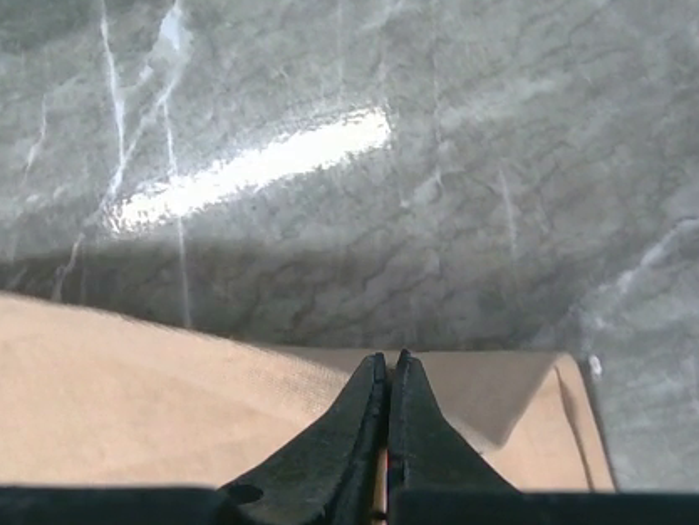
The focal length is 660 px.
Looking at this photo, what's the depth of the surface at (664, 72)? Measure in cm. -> 19.4
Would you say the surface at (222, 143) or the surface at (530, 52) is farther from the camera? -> surface at (222, 143)
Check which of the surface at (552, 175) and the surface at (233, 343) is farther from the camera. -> surface at (233, 343)
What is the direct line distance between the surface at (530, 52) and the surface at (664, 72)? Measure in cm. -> 4.1
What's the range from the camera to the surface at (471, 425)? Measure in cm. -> 22.1
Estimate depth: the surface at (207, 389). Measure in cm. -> 26.7
